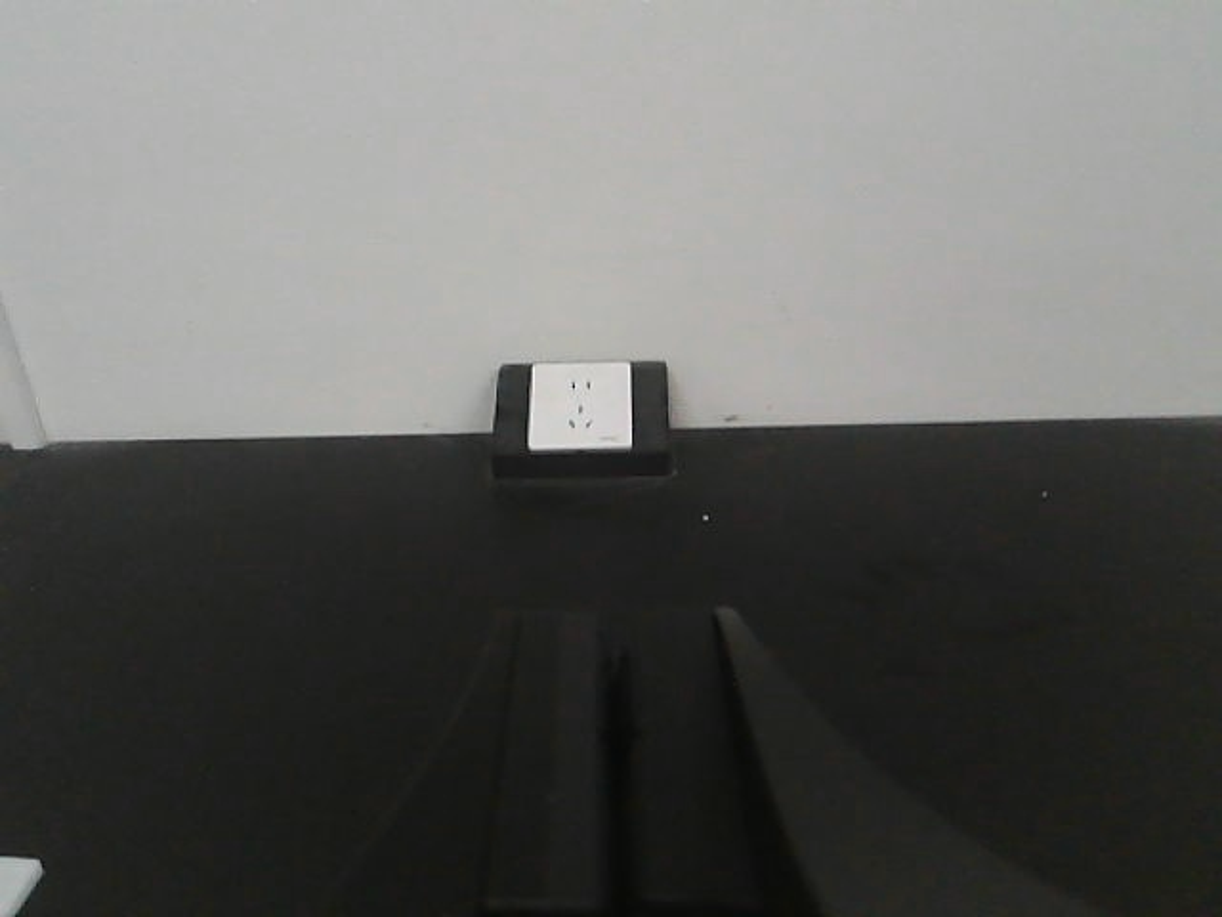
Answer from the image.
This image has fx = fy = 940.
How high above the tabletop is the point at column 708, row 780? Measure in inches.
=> 12.5 in.
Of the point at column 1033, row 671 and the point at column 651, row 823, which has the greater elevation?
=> The point at column 651, row 823.
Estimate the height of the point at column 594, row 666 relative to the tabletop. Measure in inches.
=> 12.6 in.
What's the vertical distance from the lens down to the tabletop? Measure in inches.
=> 15.2 in.
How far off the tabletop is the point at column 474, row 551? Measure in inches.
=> 0.0 in.
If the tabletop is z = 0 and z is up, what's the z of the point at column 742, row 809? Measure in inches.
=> 12.6 in.
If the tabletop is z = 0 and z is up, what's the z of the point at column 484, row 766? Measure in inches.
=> 12.7 in.
